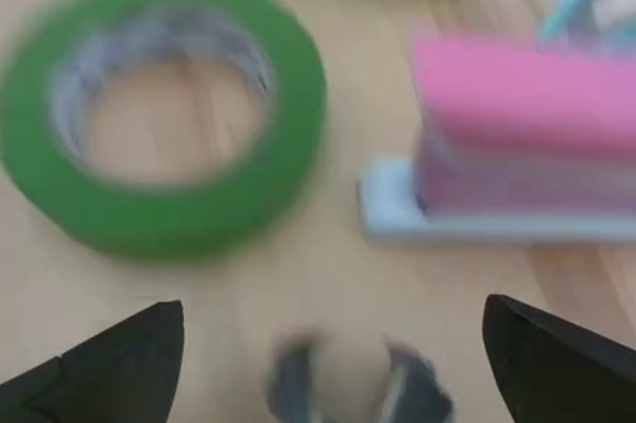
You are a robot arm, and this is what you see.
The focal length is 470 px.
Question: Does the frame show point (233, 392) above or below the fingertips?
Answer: Below.

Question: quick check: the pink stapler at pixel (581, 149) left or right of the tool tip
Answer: Right.

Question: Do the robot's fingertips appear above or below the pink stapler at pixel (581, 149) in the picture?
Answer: Below.

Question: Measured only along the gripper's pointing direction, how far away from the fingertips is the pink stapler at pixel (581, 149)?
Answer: 0.8 in.

